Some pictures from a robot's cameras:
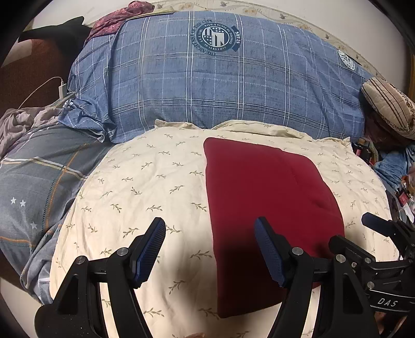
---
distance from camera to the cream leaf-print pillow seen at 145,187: 0.30 m
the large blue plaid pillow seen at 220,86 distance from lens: 0.46 m
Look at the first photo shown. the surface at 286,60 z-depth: 0.42 m
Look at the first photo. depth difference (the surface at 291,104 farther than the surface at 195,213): 0.22 m
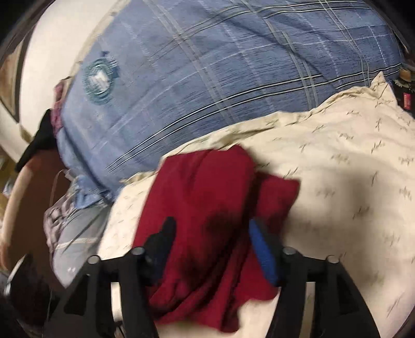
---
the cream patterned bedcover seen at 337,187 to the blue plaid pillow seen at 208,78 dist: 0.25 m
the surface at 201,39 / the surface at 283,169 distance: 0.24 m
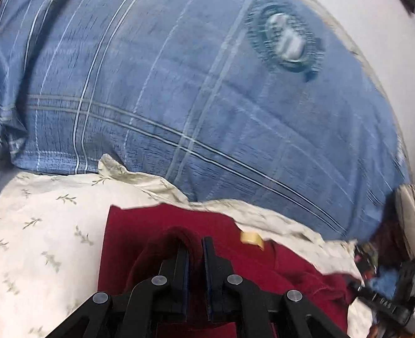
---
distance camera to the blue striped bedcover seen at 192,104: 0.26 m
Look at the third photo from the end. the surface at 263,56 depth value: 0.42 m
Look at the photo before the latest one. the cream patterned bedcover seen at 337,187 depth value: 0.13 m
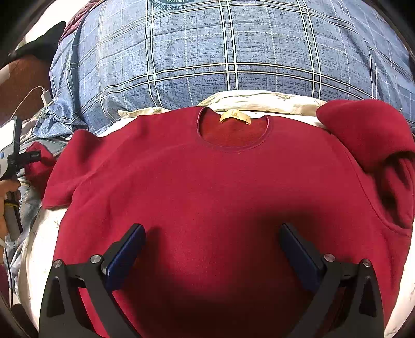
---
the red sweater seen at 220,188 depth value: 0.13 m
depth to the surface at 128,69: 0.23 m
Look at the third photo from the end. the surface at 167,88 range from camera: 0.26 m
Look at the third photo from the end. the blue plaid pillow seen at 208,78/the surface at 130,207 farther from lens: the surface at 130,207
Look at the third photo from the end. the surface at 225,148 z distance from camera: 0.29 m
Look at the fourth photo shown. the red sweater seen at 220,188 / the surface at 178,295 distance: 0.09 m
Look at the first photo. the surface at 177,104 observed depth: 0.47 m
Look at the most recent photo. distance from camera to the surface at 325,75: 0.18 m
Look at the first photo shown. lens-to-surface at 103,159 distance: 0.41 m
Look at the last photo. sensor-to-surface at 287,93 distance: 0.22 m
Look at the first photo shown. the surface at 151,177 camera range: 0.32 m
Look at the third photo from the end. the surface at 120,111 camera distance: 0.32 m
